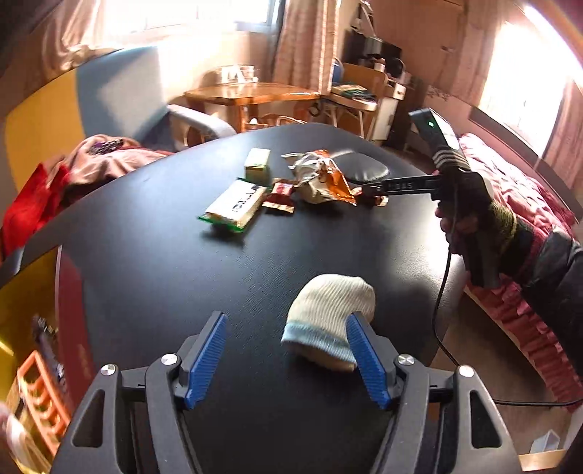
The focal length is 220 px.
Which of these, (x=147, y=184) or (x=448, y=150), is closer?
(x=448, y=150)

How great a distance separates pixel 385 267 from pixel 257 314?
0.161 m

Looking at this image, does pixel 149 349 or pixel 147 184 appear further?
pixel 147 184

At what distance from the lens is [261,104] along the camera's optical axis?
1.260 metres

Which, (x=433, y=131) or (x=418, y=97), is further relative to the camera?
(x=418, y=97)

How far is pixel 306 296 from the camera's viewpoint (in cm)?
17.5

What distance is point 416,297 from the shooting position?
0.228 m

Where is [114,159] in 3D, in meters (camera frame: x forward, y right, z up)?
(0.391, -0.421, 0.233)

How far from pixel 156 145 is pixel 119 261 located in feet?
2.571

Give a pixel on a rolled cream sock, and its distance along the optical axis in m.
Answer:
[330, 321], 0.161 m

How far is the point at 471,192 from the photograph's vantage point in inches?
6.26

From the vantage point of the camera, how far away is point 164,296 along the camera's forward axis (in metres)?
0.201

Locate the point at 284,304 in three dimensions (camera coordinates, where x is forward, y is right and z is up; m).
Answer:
(0.212, -0.002, -0.048)

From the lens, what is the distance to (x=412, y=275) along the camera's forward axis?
25.0cm

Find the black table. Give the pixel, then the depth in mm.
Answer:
(153,263), 225 mm

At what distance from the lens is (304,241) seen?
26.9cm

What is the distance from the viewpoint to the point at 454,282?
251mm

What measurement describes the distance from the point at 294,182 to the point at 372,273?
17.1 centimetres

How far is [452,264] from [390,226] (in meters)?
0.119
